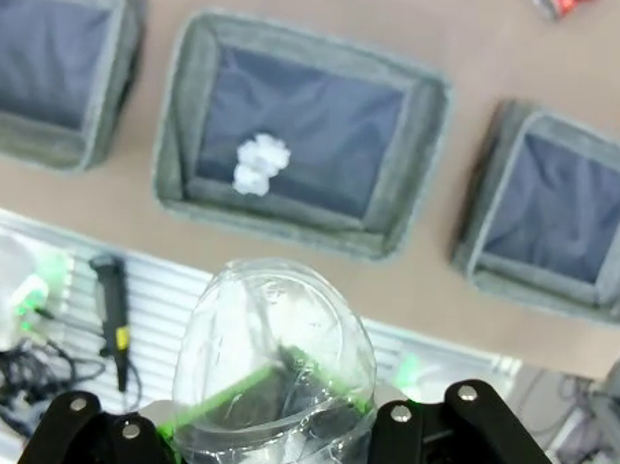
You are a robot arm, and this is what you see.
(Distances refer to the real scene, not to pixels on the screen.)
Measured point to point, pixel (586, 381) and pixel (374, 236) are 168.3 cm apart.
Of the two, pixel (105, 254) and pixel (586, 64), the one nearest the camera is pixel (586, 64).
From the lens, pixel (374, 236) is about 59.0 cm away.
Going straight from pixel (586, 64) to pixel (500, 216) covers 23.0 cm.
